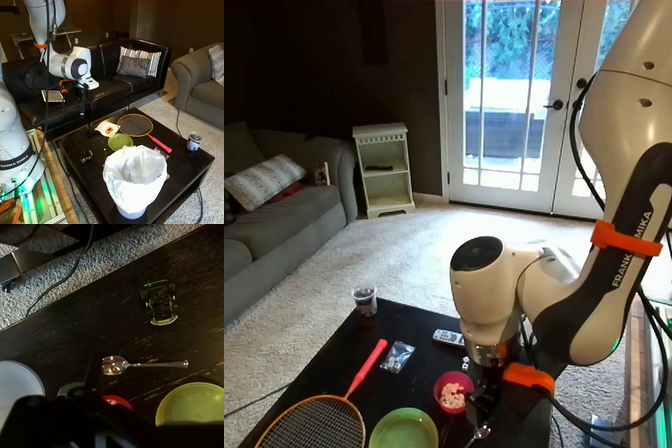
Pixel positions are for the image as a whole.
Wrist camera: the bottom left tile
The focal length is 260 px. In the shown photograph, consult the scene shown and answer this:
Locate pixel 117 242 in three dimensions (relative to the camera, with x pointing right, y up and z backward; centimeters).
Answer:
(2.0, 33.2, -90.2)

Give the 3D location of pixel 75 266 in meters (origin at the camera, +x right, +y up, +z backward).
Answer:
(-0.132, 0.250, -0.932)

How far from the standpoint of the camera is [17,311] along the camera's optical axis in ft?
3.392

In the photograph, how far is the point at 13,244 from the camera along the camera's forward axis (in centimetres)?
56.2

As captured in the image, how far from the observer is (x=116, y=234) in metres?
0.897

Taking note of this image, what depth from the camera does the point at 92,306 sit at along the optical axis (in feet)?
1.775

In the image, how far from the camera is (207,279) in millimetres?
494

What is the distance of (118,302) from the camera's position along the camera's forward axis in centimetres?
53.1

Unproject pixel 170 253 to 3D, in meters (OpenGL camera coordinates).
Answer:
(0.115, 0.161, -0.493)

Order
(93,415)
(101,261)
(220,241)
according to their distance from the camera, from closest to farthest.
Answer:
(93,415), (220,241), (101,261)

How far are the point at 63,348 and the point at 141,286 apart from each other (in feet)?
0.714

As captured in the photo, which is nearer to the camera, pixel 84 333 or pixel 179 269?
pixel 179 269

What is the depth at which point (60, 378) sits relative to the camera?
596 mm

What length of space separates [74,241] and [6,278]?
274 mm

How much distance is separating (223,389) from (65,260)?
2.302ft

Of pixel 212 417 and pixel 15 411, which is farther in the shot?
pixel 212 417

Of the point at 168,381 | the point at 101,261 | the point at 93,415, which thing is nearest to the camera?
the point at 93,415

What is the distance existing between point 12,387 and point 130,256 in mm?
609

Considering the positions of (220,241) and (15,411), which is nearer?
(15,411)

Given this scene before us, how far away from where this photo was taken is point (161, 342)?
0.538 m

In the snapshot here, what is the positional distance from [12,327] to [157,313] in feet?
1.059

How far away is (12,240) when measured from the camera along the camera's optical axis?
536 millimetres

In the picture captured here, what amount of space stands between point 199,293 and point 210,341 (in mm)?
103
